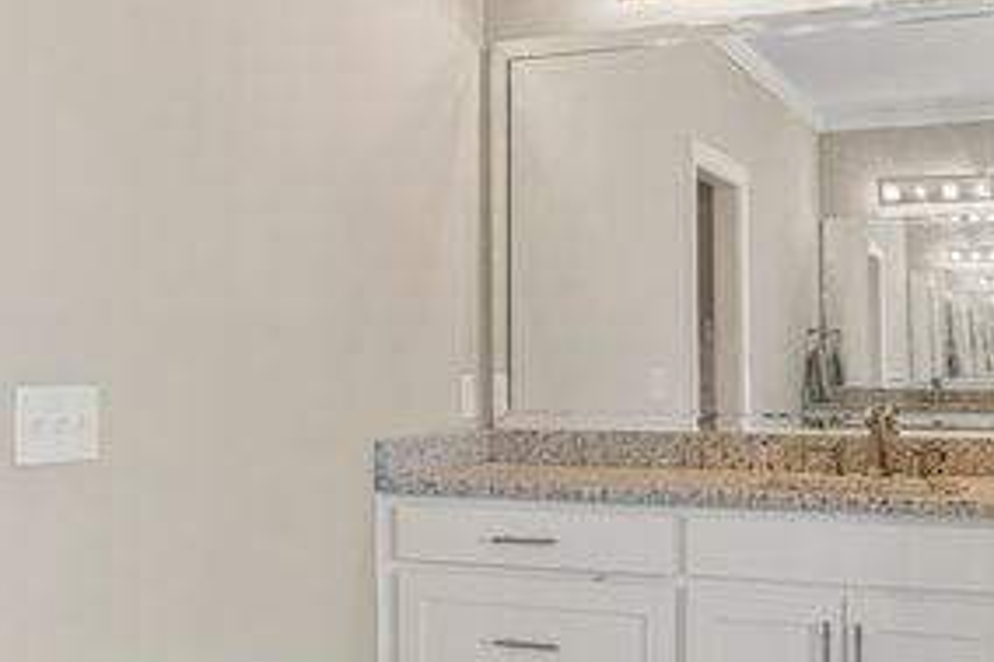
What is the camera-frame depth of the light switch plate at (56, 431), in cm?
205.3
